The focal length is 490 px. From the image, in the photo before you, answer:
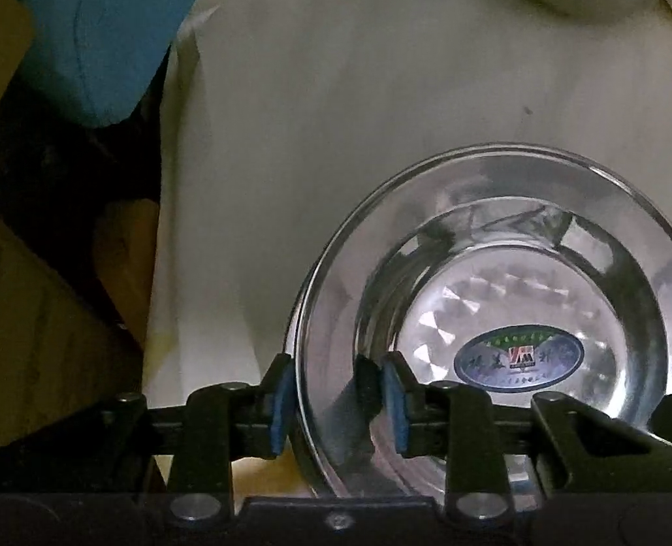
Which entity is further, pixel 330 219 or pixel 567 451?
pixel 330 219

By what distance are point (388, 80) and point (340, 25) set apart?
0.044 m

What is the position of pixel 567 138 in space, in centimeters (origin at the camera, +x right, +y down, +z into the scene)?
(10.7, -6.1, 20.3)

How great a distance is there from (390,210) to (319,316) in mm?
42

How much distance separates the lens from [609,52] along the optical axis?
0.213 meters

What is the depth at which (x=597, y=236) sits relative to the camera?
6.49 inches

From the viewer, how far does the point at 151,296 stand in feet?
0.546

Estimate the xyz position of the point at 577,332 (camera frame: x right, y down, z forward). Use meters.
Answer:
(0.091, 0.023, 0.168)

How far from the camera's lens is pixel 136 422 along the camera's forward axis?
8.5cm

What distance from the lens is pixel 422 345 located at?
0.562ft

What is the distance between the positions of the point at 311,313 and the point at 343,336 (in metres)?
0.014

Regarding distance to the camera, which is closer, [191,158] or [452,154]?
[452,154]

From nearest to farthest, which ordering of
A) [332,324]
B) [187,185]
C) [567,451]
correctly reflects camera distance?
[567,451], [332,324], [187,185]

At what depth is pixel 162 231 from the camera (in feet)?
0.581

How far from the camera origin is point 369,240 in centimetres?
16.3

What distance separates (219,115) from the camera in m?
0.206

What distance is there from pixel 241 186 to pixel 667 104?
8.59 inches

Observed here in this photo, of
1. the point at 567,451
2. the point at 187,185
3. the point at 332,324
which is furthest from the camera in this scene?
the point at 187,185

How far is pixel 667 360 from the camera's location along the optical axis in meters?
0.155

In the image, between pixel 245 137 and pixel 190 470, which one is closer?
pixel 190 470

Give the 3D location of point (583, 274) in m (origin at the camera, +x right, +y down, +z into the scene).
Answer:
(0.095, 0.001, 0.171)

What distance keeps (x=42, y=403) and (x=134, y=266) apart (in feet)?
0.203

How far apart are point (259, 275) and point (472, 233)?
0.259 ft
